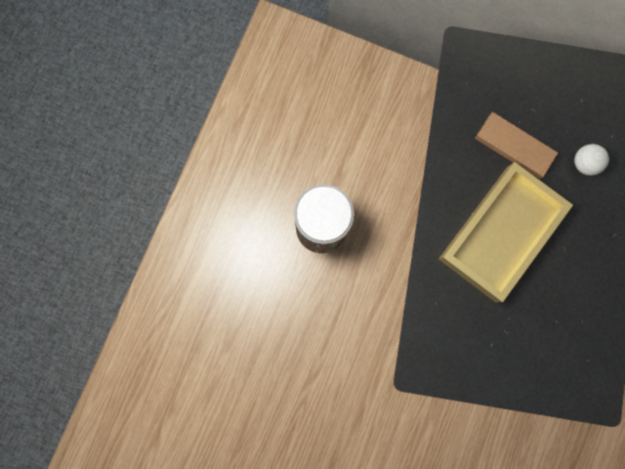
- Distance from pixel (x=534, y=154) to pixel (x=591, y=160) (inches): 2.7 inches
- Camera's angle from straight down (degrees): 7 deg
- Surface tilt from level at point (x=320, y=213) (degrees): 0 deg
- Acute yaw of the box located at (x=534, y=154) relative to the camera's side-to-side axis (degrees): 33 deg
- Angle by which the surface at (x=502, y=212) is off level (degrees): 0 deg
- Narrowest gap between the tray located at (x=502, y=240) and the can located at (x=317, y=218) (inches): 4.9 inches
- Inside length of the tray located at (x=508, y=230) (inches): 5.4 inches
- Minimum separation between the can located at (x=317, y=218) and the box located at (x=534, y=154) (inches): 8.0 inches
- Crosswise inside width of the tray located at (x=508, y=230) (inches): 2.9 inches
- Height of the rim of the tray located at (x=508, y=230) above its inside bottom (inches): 0.8 inches
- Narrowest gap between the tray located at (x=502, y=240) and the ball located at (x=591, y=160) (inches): 1.9 inches
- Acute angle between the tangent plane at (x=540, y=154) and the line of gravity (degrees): 90 deg
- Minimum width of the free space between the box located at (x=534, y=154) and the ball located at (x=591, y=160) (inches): 0.9 inches
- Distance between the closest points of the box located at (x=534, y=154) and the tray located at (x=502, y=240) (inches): 0.4 inches
